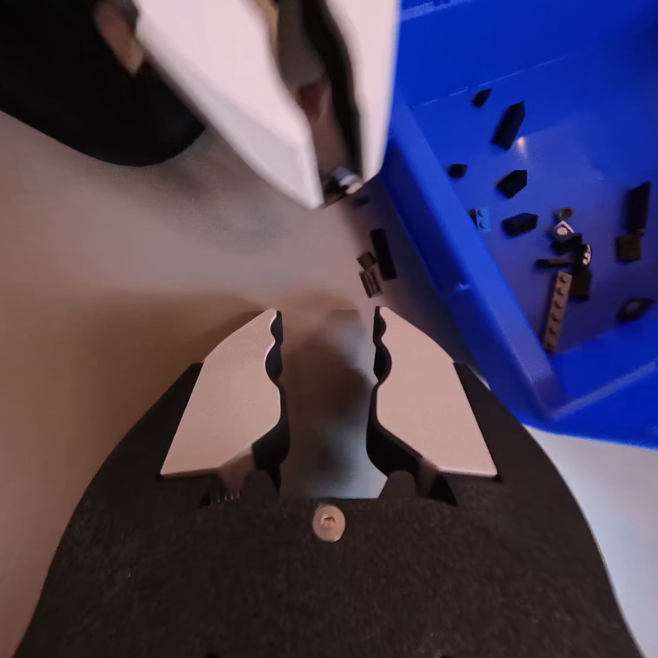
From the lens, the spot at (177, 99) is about 6.4 inches away.
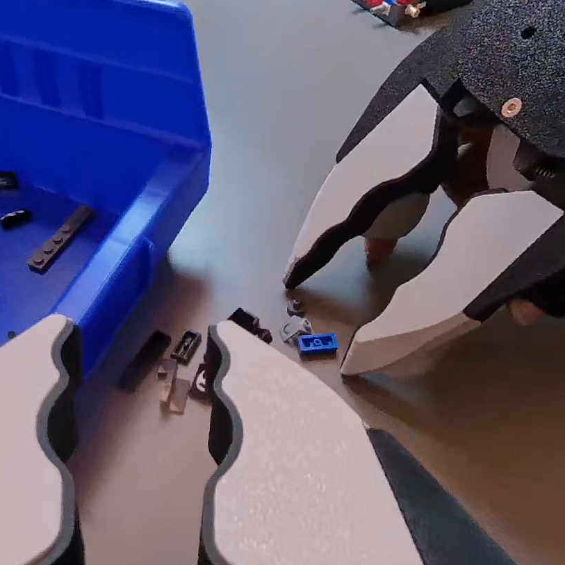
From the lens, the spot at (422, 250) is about 12.0 inches away.
